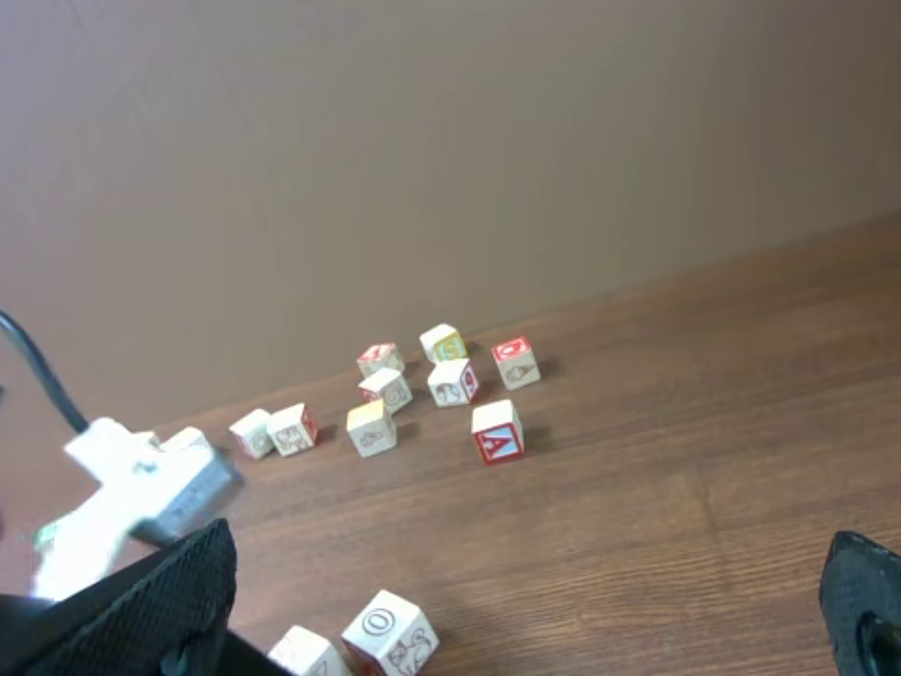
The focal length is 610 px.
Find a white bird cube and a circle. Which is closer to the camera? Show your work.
White bird cube: at (370, 421), depth: about 47.7 cm
Circle: at (378, 620), depth: about 29.5 cm
Compare the depths: 29.5 < 47.7
Closer: circle
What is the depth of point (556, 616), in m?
0.303
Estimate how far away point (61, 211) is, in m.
0.580
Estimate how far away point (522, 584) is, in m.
0.327
